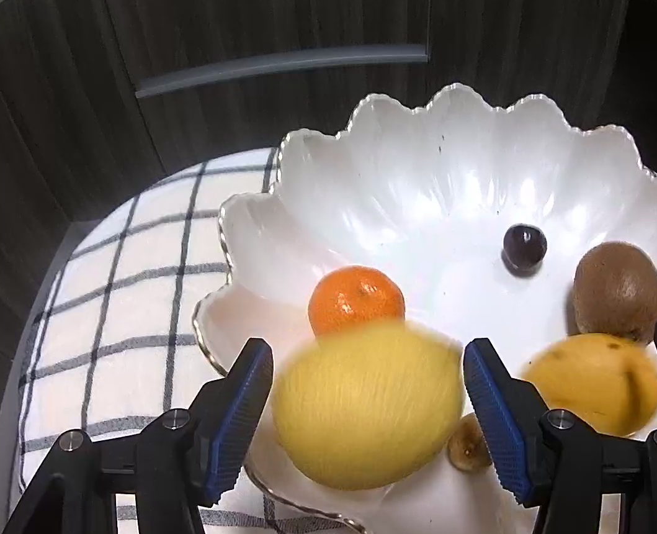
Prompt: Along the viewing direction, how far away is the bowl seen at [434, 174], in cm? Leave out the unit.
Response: 25.4

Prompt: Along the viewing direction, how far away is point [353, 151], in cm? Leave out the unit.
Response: 23.5

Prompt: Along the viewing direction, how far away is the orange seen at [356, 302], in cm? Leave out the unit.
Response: 17.3

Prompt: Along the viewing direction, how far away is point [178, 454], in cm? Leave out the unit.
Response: 6.6

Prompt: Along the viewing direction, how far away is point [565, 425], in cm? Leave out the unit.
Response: 6.6

